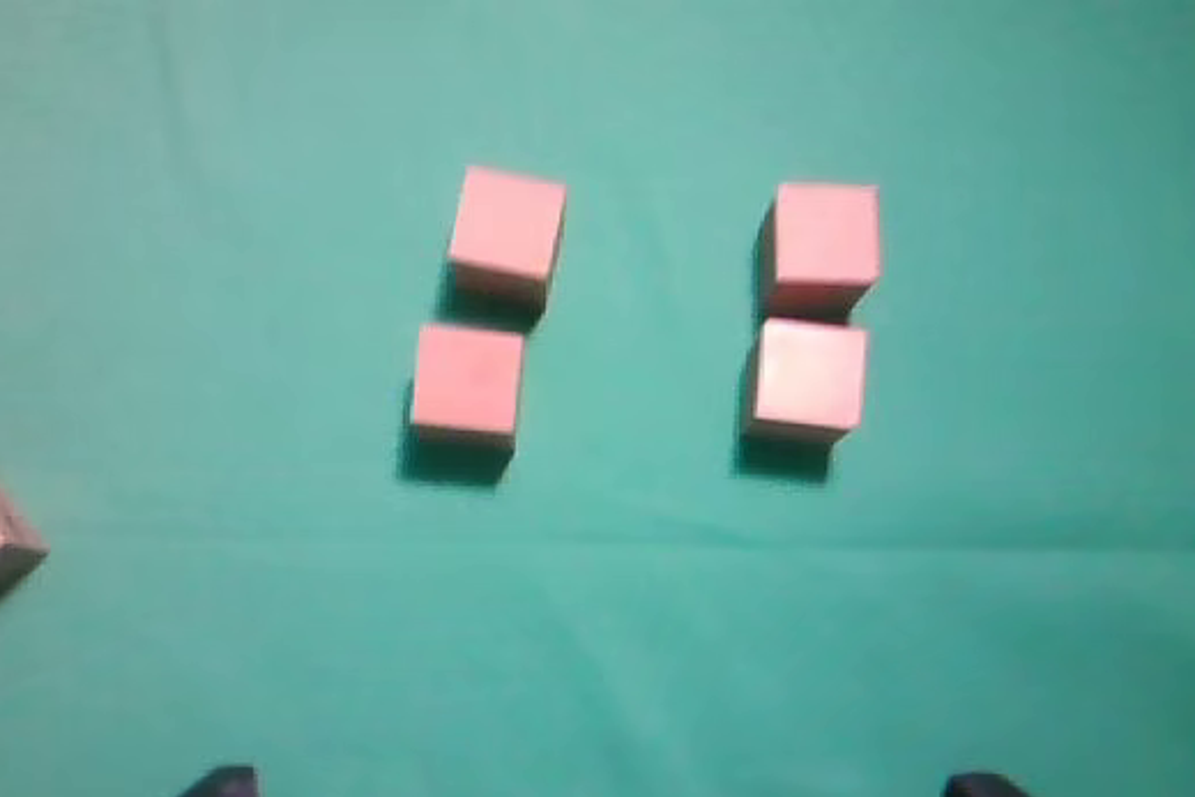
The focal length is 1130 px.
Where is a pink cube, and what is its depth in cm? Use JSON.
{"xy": [507, 224], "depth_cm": 34.0}
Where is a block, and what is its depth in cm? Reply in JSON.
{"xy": [820, 247], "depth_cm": 34.5}
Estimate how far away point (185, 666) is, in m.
0.341
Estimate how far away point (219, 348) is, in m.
0.358
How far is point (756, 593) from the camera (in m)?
0.353
